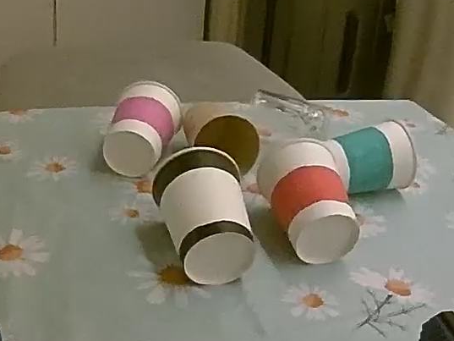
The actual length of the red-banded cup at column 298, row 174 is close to 107 mm.
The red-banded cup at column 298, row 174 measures 61 mm across.
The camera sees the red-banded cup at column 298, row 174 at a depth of 421 mm.
